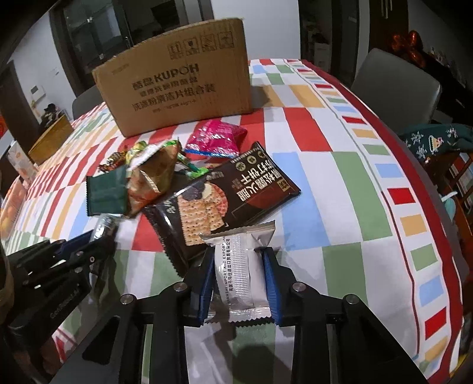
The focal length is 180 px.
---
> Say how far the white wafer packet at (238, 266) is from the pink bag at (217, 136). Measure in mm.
137mm.
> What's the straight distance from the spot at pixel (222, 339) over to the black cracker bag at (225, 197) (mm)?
108mm.
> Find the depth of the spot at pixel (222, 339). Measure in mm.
100mm.
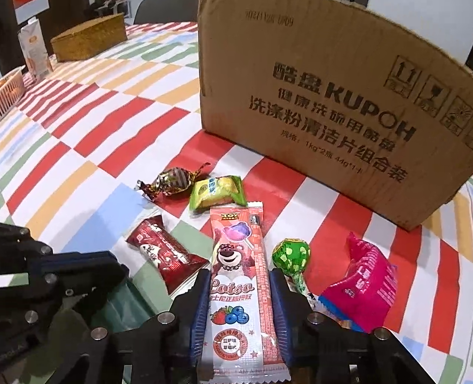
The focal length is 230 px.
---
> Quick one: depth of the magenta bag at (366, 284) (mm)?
115mm.
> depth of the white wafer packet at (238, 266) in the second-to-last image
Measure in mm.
100mm.
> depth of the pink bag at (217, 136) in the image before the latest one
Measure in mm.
183mm.
